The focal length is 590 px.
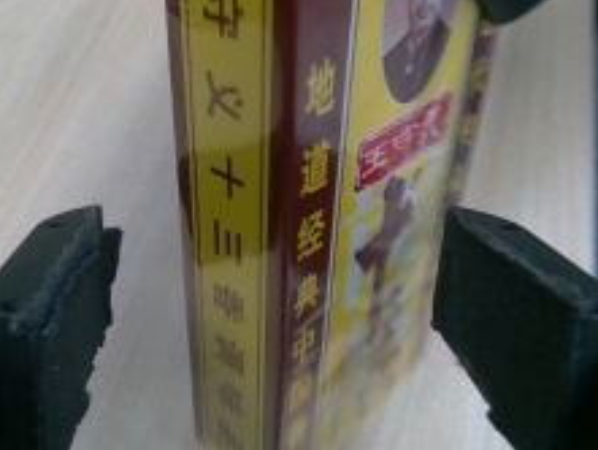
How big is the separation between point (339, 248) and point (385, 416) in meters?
0.079

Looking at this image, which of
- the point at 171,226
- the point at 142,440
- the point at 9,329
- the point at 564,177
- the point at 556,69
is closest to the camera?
the point at 9,329

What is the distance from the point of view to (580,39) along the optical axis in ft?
0.830

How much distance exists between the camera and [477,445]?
16.7 centimetres

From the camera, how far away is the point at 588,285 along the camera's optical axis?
0.070m

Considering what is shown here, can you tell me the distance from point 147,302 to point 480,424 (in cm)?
10.1

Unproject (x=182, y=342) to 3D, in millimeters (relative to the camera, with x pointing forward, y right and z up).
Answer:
(174, -35, -35)

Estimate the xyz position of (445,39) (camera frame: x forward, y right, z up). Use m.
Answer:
(0.089, 0.021, 0.027)

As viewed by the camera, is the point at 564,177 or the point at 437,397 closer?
the point at 437,397

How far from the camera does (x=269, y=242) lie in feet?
0.317

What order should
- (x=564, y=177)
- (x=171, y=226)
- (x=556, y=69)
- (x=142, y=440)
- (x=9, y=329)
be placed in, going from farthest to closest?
(x=556, y=69)
(x=564, y=177)
(x=171, y=226)
(x=142, y=440)
(x=9, y=329)

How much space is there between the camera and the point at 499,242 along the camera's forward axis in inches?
3.19

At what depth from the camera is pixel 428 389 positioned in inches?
6.84

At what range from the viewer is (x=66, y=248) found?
75mm

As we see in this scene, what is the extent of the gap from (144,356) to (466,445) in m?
0.093

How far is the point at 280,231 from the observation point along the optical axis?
9.5cm

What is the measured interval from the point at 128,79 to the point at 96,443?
0.445 feet

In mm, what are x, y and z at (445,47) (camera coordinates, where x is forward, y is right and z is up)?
(89, 21, 26)

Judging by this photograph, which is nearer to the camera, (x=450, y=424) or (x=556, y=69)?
(x=450, y=424)

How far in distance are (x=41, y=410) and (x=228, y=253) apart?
47mm

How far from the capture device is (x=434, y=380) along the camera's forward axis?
0.175m

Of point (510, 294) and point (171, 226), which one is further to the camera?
point (171, 226)
